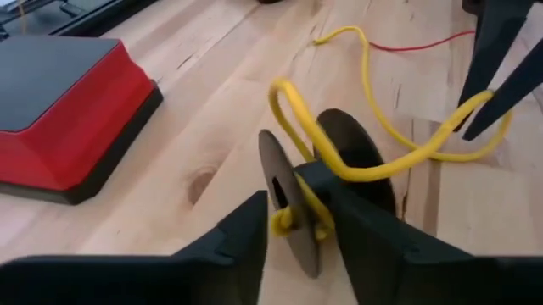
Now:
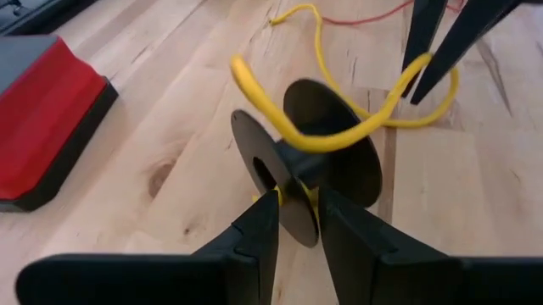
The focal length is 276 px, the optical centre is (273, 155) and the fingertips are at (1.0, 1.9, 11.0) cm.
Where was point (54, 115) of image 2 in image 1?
[106, 115]
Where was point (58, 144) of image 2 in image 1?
[106, 143]
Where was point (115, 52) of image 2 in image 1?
[162, 58]
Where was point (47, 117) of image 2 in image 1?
[100, 117]
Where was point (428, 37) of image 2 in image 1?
[491, 74]
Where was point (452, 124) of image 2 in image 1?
[500, 163]
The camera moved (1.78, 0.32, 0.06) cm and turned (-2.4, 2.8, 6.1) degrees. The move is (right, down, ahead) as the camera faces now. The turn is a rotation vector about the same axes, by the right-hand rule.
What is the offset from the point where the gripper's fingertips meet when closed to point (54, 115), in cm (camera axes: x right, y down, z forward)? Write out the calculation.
In image 1: (106, 115)
Lens distortion: small
Without the rotation = (106, 115) rotated by (2.4, -2.8, -6.1) degrees = (82, 121)
Disparity in x = 82 - 54 = 28 px
Pixels from centre = 82 - 273 = -191 px
Depth = (focal length * move right - pixels from centre * move ahead) / disparity = (276 * 1.78 - (-191) * 0.06) / 28 = (491.28 - (-11.46)) / 28 = 502.74 / 28 = 18.0 cm
Right of the camera: about -14.5 cm
Down from the camera: about -2.6 cm
Offset = (right, down, depth) - fingertips = (-14.5, -2.6, 18.0) - (1.0, 1.9, 11.0) = (-15.5, -4.5, 7.0) cm
Is that point where the fingertips would close? no
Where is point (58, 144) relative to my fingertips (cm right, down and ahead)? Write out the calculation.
In image 1: (106, 143)
Lens distortion: small
Without the rotation = (106, 143) rotated by (2.4, -2.8, -6.1) degrees = (86, 150)
Disparity in x = 86 - 58 = 28 px
Pixels from centre = 86 - 273 = -187 px
Depth = (focal length * move right - pixels from centre * move ahead) / disparity = (276 * 1.78 - (-187) * 0.06) / 28 = (491.28 - (-11.22)) / 28 = 502.5 / 28 = 17.9 cm
Right of the camera: about -14.2 cm
Down from the camera: about -0.7 cm
Offset = (right, down, depth) - fingertips = (-14.2, -0.7, 17.9) - (1.0, 1.9, 11.0) = (-15.2, -2.6, 6.9) cm
Is that point where the fingertips would close? no
